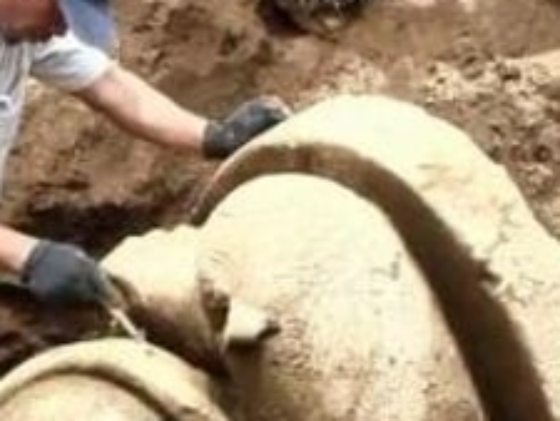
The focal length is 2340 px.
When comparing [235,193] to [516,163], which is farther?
[516,163]

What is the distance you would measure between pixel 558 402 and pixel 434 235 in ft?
1.03

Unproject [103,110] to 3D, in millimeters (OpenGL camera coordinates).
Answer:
(-335, 189, -4428)

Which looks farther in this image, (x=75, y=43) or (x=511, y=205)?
(x=75, y=43)

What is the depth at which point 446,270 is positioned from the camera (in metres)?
3.58

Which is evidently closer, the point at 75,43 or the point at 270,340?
the point at 270,340

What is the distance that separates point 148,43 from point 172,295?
1783 millimetres

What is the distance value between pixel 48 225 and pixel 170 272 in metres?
1.42

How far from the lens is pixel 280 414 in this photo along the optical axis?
11.6 feet

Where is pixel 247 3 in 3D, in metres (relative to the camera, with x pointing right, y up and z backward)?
(-0.08, 0.49, -5.54)

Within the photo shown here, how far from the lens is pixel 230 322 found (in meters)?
3.48

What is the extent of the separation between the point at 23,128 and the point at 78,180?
17 cm

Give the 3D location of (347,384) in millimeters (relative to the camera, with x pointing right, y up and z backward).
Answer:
(100, -259, -3482)

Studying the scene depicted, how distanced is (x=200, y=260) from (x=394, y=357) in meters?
0.35

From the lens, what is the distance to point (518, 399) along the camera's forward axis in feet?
11.8

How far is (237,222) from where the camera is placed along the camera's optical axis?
11.9 ft

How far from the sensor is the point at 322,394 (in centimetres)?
348

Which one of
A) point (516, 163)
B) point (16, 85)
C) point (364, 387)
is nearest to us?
point (364, 387)

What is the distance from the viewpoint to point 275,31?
5.59 metres

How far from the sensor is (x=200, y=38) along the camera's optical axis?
17.7 ft

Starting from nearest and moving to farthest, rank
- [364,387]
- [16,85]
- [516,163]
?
[364,387] < [16,85] < [516,163]

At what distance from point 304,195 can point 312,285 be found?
17 centimetres

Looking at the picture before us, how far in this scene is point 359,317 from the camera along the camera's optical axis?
11.5 feet
